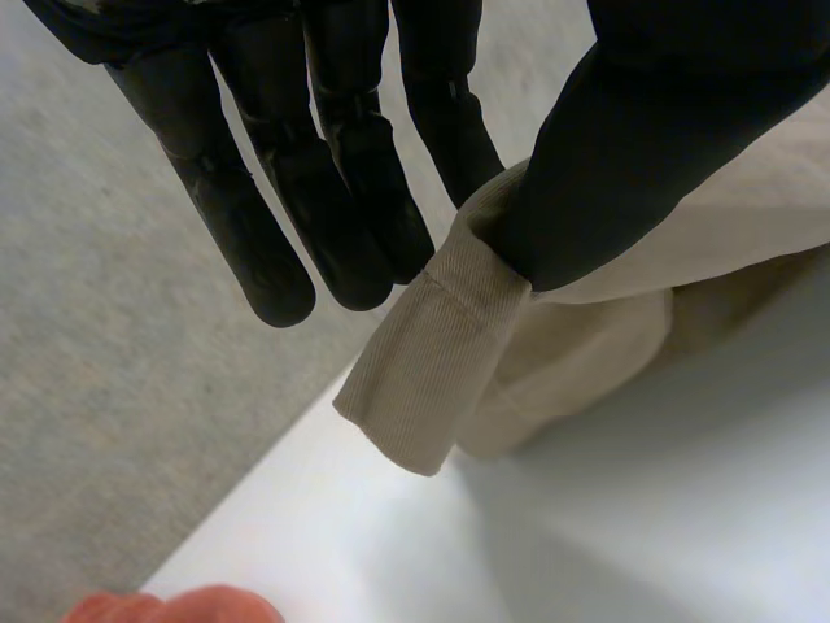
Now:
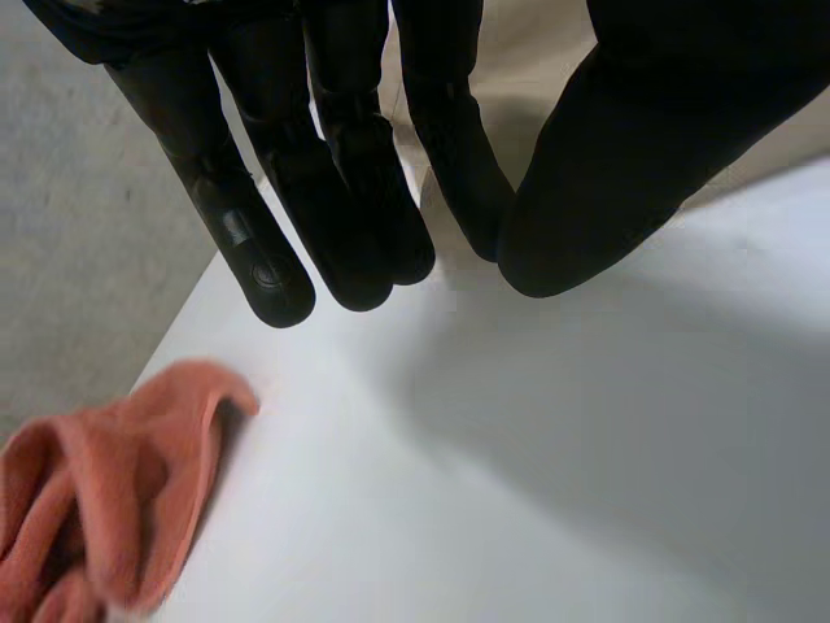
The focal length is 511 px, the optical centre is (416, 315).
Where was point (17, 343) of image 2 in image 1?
[66, 513]
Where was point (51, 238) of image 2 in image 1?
[132, 419]
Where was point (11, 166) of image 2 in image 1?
[123, 355]
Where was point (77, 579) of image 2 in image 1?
out of view
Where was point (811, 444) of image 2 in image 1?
out of view
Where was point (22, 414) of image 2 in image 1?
[40, 589]
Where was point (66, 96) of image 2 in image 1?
[186, 305]
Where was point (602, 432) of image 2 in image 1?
out of view
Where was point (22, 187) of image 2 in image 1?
[125, 373]
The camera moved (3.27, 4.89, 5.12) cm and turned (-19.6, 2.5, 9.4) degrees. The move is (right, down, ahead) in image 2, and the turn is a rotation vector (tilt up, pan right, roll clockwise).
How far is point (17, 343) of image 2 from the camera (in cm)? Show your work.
Match in image 1: (66, 513)
Lens distortion: small
Without the rotation = (66, 513) rotated by (19.6, -2.5, -9.4) degrees = (86, 384)
Parallax in x = 86 - 17 = 69 px
Pixels from centre = 86 - 416 = -330 px
Depth = (focal length · move right - pixels from centre · move ahead) / parallax = (511 · 3.27 - (-330) · 5.12) / 69 = (1670.97 - (-1689.6)) / 69 = 3360.57 / 69 = 48.7 cm
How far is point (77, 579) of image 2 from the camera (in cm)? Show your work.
Match in image 1: out of view, so can't triangulate
Depth ≈ 29.7 cm
